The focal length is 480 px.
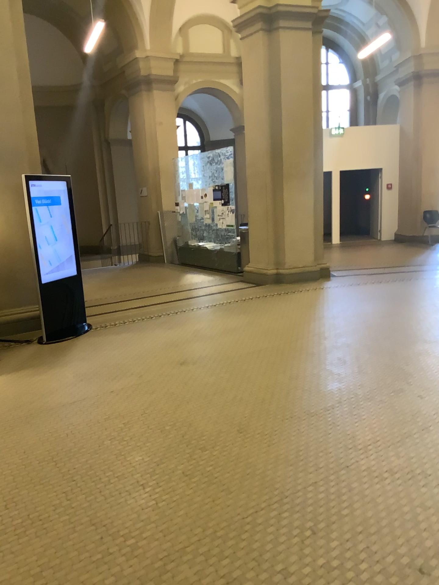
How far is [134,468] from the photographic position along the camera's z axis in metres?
2.74

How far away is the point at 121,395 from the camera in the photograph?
3.77 meters

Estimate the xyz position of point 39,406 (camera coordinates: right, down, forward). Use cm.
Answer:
(-135, 91, 364)

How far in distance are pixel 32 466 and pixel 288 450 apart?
1.50 meters

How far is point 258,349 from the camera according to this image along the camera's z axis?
470cm

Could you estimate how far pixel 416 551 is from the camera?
2020mm

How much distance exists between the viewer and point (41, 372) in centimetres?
436

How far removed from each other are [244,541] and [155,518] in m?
0.45

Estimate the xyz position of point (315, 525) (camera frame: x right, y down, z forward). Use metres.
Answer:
(0.44, 1.09, 2.19)

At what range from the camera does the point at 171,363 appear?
443cm

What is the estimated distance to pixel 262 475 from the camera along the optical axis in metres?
2.60

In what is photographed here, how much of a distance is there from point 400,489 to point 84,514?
5.15ft

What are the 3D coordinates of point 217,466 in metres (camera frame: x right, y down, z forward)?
(-0.01, 1.01, 2.72)

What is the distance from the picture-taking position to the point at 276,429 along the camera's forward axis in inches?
122

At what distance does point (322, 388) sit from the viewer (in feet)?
12.2

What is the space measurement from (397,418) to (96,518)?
6.50 ft
